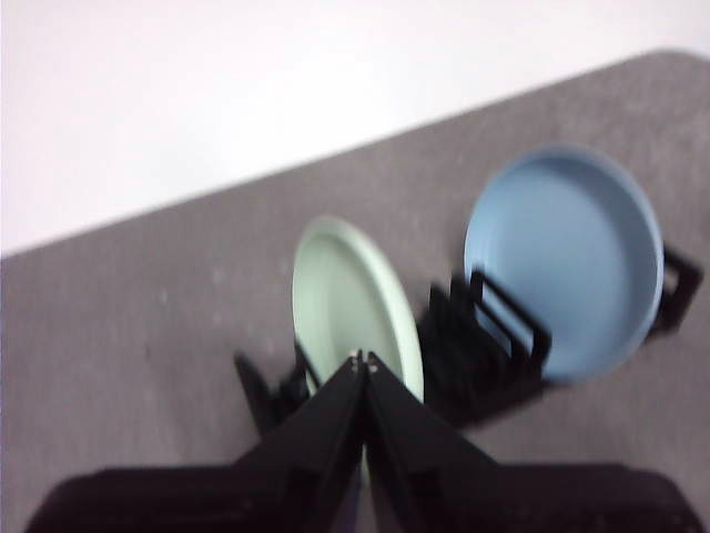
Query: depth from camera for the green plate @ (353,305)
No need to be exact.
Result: ~41 cm
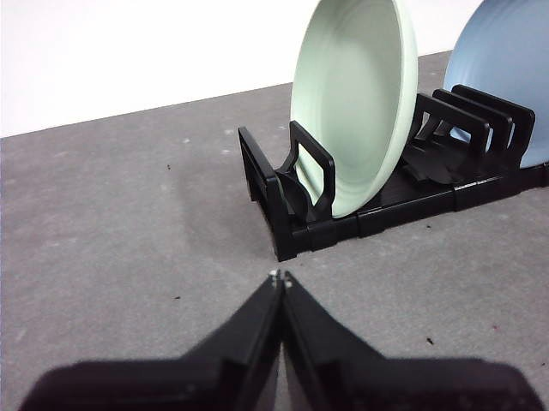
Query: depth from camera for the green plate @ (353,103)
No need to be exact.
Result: ~35 cm
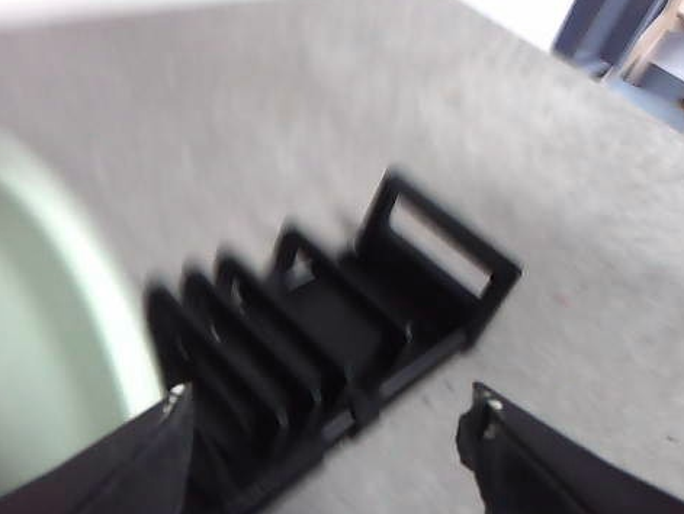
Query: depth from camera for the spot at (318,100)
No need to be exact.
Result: ~70 cm
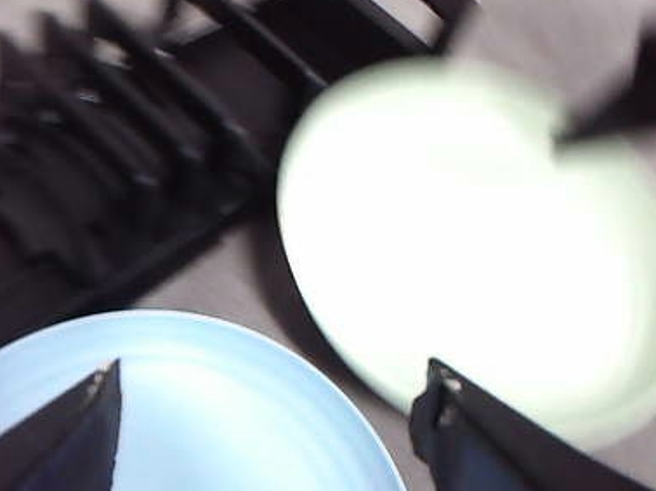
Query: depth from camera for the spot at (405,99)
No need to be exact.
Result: ~44 cm
